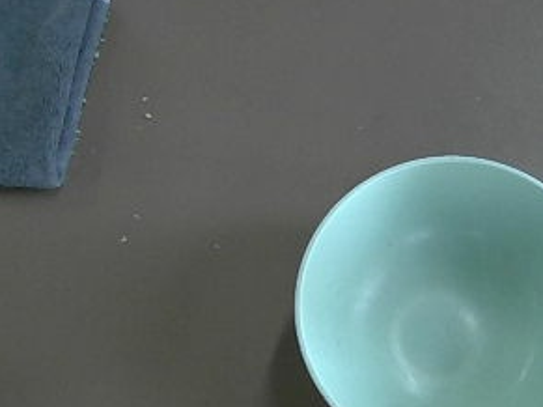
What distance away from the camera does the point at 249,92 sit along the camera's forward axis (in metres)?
0.466

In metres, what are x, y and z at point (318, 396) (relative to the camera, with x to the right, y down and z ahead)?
(0.022, 0.091, 0.402)

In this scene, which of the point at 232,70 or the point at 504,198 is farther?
the point at 232,70

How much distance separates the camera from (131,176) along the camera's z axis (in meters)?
0.455

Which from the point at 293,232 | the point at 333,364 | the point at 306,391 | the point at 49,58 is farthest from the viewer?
the point at 49,58

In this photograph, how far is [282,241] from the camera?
0.433m

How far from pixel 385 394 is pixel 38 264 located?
0.185 meters

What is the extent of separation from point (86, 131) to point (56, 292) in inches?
3.41

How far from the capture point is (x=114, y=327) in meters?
0.426

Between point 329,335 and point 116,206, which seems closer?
point 329,335

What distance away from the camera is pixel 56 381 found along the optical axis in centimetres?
41.9

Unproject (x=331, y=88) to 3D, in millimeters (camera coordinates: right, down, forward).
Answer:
(32, -60, 462)

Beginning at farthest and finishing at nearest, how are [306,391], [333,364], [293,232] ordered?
[293,232], [306,391], [333,364]

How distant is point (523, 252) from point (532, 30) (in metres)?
0.143

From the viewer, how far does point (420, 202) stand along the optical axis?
0.387 meters

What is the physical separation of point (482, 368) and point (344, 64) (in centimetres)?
18.0

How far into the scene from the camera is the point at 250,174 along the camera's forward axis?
449 mm

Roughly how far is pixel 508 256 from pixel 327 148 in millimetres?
114

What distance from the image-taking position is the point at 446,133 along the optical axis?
1.461 ft

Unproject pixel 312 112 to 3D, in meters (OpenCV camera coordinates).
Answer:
(0.022, -0.047, 0.458)

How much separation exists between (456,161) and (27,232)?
0.217 m

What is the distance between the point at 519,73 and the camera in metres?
0.453

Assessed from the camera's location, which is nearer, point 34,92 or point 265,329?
point 265,329
